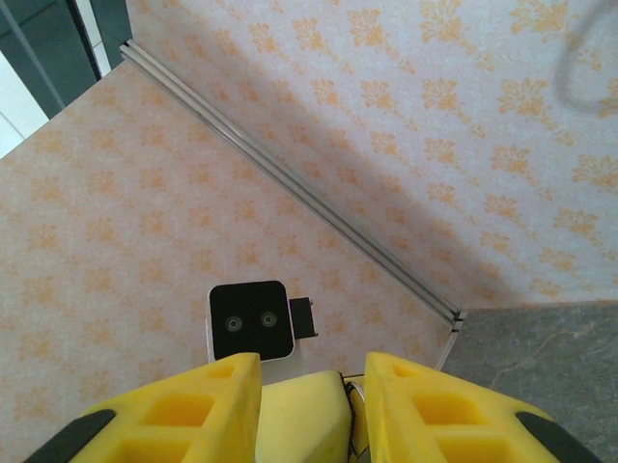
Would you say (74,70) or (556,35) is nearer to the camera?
(556,35)

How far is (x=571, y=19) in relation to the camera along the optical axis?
0.33 m

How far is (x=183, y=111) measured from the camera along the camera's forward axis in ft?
2.70

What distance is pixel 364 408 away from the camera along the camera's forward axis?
100mm

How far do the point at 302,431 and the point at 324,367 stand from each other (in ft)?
2.41

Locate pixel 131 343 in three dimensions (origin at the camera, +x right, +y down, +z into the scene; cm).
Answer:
(-33.5, 21.4, 69.4)

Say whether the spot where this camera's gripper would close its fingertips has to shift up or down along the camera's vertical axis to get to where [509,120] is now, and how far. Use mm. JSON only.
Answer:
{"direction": "up", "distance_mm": 163}

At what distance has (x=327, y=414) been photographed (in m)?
0.10

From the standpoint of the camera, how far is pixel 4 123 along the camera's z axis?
2166 mm

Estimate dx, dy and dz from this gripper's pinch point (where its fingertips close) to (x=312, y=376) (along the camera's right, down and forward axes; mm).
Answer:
(-1, 8, 17)

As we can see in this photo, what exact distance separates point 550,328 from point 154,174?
0.79m

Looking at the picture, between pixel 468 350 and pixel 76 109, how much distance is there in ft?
3.03

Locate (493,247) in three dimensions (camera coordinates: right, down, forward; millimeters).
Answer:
(309, 33, 641)

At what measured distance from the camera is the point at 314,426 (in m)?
0.10

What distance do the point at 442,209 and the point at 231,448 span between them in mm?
628

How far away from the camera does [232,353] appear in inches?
7.34

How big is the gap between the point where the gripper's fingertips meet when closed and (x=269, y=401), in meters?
0.03

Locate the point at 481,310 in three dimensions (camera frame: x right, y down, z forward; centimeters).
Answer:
(36.1, 17.5, 80.5)

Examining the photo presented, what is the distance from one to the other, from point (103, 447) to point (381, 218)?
0.75 meters

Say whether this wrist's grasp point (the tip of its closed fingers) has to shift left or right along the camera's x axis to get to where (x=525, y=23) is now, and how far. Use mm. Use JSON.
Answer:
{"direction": "right", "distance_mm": 201}

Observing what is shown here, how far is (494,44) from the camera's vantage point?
0.38m

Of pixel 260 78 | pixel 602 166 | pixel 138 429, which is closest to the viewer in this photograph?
pixel 138 429

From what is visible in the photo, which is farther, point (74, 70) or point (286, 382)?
point (74, 70)

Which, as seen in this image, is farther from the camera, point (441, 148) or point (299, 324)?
point (441, 148)

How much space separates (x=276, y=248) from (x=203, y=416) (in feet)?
2.46

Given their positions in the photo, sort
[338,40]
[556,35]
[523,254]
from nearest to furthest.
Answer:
[556,35] < [338,40] < [523,254]

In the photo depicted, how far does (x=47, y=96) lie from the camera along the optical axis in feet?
8.16
